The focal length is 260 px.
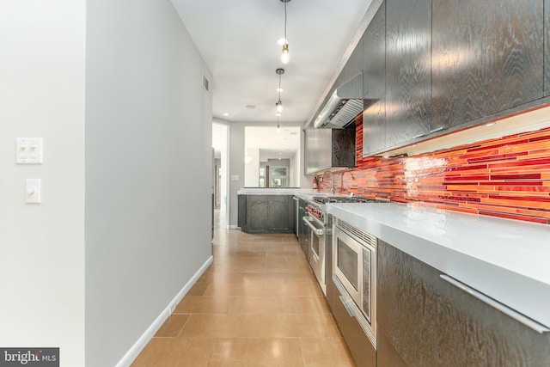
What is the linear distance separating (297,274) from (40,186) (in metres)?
2.60

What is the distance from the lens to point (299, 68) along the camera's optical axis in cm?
339

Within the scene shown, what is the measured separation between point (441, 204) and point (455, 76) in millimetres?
940

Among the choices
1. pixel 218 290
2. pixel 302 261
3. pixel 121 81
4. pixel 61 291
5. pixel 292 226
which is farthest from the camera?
pixel 292 226

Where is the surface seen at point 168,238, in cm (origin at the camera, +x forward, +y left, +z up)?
(219, 91, -47)

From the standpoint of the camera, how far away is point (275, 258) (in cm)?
381

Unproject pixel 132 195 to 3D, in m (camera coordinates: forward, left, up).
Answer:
(1.61, 0.90, -0.08)

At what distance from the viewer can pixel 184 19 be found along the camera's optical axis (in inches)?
94.7

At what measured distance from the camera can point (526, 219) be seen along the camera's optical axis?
1146 millimetres

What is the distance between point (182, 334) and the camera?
6.17 feet

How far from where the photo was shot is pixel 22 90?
1208 mm

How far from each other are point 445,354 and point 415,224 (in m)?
0.48

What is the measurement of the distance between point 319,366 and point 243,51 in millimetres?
3095

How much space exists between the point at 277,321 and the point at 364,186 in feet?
6.22

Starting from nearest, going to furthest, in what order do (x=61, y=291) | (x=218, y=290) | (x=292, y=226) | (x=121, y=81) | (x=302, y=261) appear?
(x=61, y=291)
(x=121, y=81)
(x=218, y=290)
(x=302, y=261)
(x=292, y=226)

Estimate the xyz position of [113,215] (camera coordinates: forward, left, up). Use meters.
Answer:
(1.42, 0.89, -0.18)

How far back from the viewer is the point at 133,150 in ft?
5.34

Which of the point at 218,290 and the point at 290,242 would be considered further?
the point at 290,242

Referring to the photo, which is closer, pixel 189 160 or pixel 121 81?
pixel 121 81

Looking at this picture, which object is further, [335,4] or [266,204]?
[266,204]

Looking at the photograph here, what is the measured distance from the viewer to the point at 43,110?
121 cm

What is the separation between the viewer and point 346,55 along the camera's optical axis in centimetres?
289

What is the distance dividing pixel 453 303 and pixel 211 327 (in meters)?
1.78
